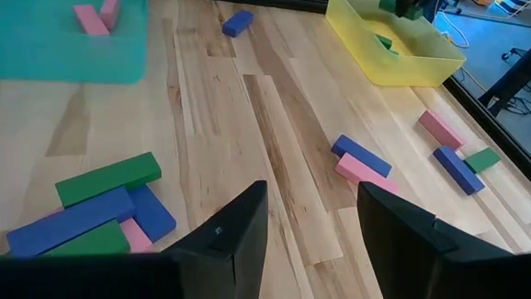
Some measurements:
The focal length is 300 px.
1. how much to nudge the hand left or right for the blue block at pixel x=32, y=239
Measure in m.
left by 0.189 m
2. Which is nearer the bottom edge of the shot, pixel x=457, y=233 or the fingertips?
pixel x=457, y=233
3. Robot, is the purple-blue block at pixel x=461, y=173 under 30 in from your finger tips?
yes
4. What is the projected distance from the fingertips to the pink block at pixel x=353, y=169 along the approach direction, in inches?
approx. 8.7 in
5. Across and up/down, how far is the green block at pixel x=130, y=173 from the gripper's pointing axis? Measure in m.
left by 0.151 m, down by 0.059 m
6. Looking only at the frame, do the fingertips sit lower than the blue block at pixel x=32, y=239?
no
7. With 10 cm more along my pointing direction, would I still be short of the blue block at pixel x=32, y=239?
no
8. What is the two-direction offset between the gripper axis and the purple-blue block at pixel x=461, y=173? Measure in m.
right by 0.218 m, down by 0.127 m
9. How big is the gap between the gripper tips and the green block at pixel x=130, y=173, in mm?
approx. 210 mm
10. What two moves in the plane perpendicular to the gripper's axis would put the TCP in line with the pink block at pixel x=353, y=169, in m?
right by 0.059 m, down by 0.098 m
